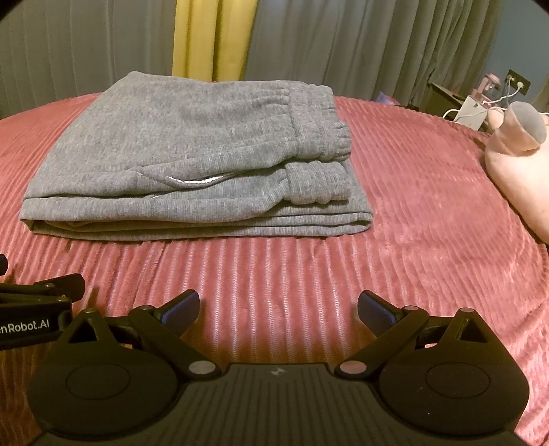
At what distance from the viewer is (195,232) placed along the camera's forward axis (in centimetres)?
20.7

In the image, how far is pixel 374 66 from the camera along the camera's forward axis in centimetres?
102.8

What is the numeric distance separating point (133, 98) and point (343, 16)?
1.123m

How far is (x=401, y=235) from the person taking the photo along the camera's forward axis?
244mm

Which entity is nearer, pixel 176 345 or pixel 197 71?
pixel 176 345

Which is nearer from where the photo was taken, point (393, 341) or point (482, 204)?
point (393, 341)

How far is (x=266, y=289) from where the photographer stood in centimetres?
18.9

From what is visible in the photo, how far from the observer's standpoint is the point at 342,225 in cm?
22.9

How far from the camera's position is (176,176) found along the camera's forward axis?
179 mm

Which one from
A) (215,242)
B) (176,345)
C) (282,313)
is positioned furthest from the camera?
(215,242)

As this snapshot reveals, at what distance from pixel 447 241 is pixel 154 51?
1236mm

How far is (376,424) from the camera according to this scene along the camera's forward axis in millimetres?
37

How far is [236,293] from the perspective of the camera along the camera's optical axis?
0.602 feet

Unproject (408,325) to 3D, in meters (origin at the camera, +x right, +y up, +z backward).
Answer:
(0.045, -0.033, -0.076)

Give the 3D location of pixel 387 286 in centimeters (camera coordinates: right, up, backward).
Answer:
(9.3, -4.8, -20.2)

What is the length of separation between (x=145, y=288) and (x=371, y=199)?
9.55 inches

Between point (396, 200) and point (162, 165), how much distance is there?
0.253 metres

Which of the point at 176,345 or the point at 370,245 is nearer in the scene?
the point at 176,345

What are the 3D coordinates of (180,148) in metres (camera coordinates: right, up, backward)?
(-0.093, 0.077, -0.214)

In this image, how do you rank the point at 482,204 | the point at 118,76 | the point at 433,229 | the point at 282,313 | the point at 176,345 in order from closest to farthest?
the point at 176,345 < the point at 282,313 < the point at 433,229 < the point at 482,204 < the point at 118,76

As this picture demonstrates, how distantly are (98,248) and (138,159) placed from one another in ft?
0.289

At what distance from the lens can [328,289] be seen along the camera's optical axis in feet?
0.640

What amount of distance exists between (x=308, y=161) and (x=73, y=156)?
0.232m
